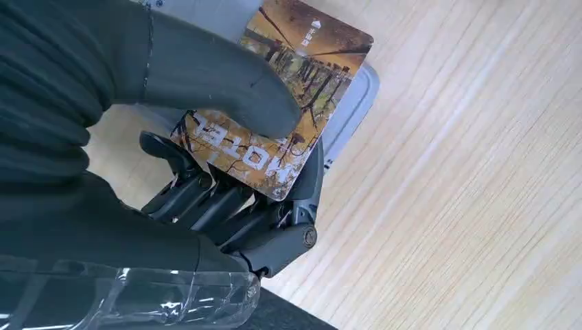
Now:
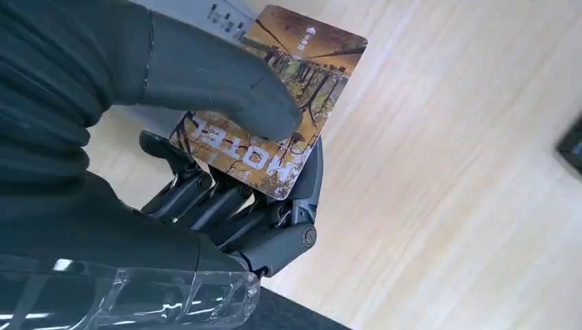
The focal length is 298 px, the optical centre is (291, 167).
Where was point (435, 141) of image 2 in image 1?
[543, 173]
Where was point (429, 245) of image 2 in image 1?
[531, 295]
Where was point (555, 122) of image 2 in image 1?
out of view
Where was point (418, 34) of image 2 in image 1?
[529, 51]
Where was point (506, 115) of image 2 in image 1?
out of view
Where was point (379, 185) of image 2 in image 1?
[473, 223]
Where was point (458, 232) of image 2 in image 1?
[569, 281]
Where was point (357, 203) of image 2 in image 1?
[448, 243]
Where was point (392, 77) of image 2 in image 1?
[494, 100]
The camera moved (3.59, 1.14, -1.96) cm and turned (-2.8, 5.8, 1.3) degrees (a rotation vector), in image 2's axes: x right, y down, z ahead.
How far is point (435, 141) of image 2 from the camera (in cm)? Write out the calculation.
Match in image 1: (543, 173)
Lens distortion: small
Corrected for the turn = (543, 173) rotated by (2.8, -5.8, -1.3) degrees = (495, 154)
Parallax in x = 495 − 435 = 60 px
Pixels from centre = 495 − 291 = 204 px
Depth = (focal length × move right − pixels from centre × move ahead) ÷ parallax = (298 × 3.59 − 204 × (-1.96)) ÷ 60 = (1069.82 − (-399.84)) ÷ 60 = 1469.66 ÷ 60 = 24.5 cm
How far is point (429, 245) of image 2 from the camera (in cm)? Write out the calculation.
Match in image 1: (531, 295)
Lens distortion: small
Corrected for the turn = (531, 295) rotated by (2.8, -5.8, -1.3) degrees = (484, 265)
Parallax in x = 484 − 429 = 55 px
Pixels from centre = 484 − 291 = 193 px
Depth = (focal length × move right − pixels from centre × move ahead) ÷ parallax = (298 × 3.59 − 193 × (-1.96)) ÷ 55 = (1069.82 − (-378.28)) ÷ 55 = 1448.1 ÷ 55 = 26.3 cm
